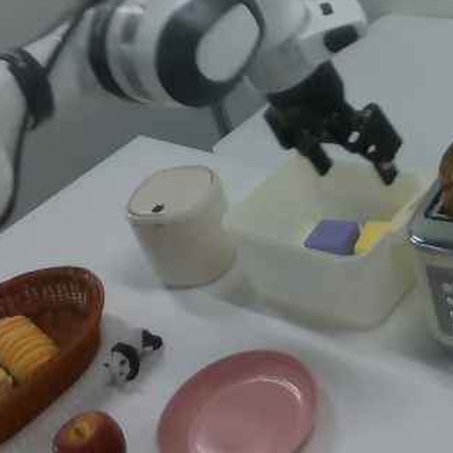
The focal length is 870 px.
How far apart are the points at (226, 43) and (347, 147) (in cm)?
21.4
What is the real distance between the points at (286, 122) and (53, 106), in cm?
22.3
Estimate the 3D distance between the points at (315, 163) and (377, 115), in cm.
13.4
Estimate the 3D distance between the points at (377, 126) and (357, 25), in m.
0.108
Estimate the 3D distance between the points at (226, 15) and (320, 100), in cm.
16.3
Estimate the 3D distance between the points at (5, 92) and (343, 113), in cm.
31.6
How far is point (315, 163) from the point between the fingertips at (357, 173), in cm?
4.9
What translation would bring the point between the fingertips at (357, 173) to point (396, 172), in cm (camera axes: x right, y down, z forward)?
4.0, -0.1, -4.0
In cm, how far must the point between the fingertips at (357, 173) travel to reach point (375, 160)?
7.0
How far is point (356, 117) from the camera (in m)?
0.850
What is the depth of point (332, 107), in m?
0.846
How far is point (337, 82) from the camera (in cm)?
85.2
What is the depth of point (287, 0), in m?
0.774
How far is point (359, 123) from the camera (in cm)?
84.1
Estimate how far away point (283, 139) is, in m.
0.942
